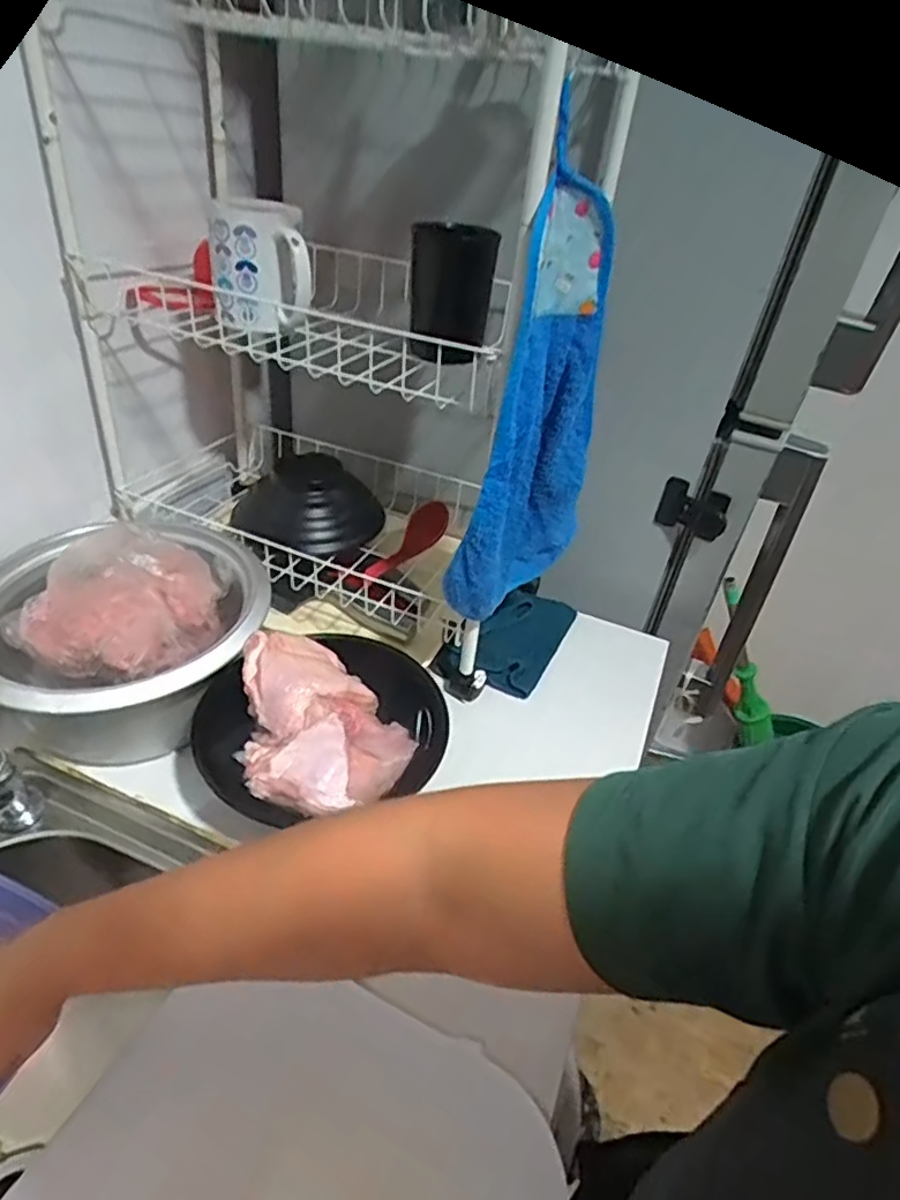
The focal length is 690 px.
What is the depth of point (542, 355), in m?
0.489
